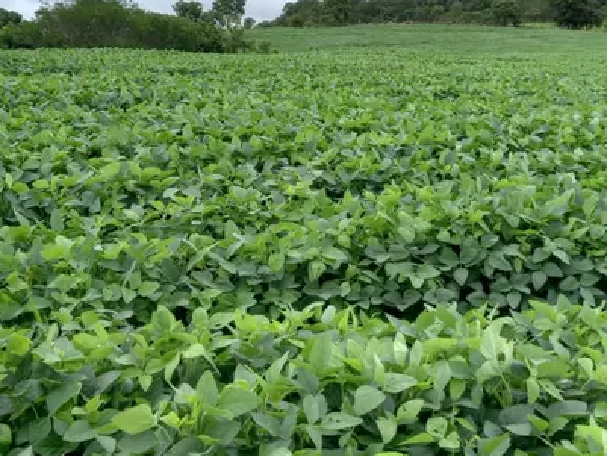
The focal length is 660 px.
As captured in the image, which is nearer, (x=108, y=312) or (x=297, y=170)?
(x=108, y=312)

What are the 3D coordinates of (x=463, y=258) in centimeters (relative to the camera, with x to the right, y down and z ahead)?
(81, 14, 329)

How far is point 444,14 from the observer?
244 ft

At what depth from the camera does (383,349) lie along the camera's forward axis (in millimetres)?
2072

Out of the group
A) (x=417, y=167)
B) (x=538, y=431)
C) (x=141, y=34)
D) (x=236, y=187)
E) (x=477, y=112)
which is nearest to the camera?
(x=538, y=431)

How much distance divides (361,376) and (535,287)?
1646mm

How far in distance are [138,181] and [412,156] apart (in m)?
1.98

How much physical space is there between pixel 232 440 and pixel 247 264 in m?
1.41

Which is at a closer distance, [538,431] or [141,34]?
[538,431]

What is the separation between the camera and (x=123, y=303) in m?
2.89

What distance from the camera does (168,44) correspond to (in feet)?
128

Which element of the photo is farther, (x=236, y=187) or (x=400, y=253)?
(x=236, y=187)

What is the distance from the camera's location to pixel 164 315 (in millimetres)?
2296

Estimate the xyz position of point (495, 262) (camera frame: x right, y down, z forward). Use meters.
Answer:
(0.96, 0.16, 3.25)

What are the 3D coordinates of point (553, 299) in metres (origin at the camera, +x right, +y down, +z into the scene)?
(1.26, 0.35, 3.28)

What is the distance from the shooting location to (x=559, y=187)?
13.4 feet

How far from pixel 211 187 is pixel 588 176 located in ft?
8.85

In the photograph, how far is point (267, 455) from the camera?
5.43 ft

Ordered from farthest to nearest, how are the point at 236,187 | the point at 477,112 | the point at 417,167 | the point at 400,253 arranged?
1. the point at 477,112
2. the point at 417,167
3. the point at 236,187
4. the point at 400,253

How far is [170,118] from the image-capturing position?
6.30 m

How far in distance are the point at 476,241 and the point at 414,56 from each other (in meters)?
23.6

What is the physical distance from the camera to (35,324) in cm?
246

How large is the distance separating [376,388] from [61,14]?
43.3m
